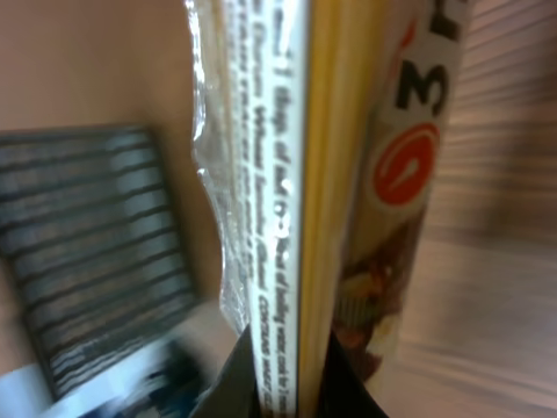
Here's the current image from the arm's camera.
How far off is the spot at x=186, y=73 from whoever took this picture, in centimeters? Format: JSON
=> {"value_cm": 46.9}
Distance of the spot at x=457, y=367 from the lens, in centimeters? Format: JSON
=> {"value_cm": 26.3}
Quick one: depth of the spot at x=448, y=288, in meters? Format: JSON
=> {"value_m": 0.251}
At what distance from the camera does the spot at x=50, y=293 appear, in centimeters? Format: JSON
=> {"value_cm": 52.0}
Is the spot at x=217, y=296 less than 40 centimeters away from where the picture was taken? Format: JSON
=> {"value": false}
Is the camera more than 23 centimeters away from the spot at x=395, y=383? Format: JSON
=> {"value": true}
